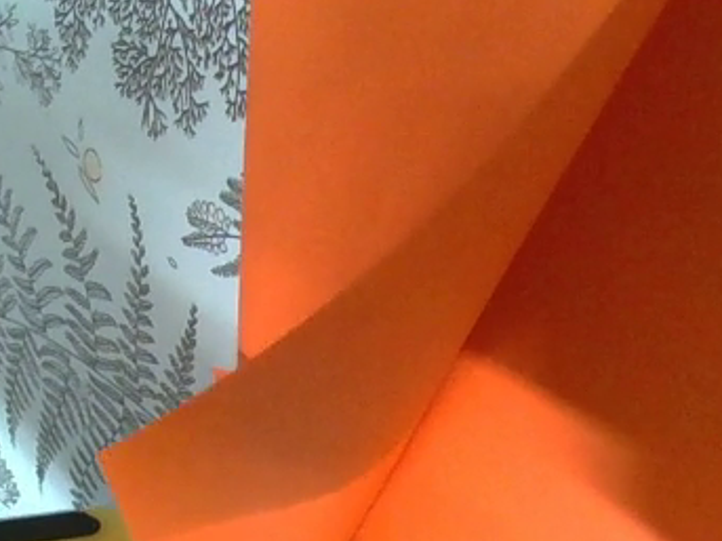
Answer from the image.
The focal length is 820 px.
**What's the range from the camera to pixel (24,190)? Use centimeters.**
Roughly 20.7 centimeters from the viewpoint.

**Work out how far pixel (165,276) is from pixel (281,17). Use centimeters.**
6.3 centimeters or so.

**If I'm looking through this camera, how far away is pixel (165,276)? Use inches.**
Maybe 6.6 inches.

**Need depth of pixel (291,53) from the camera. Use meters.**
Around 0.130 meters.

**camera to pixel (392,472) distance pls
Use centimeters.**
13.0 centimeters, roughly.

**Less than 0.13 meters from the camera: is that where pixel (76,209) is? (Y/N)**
N.

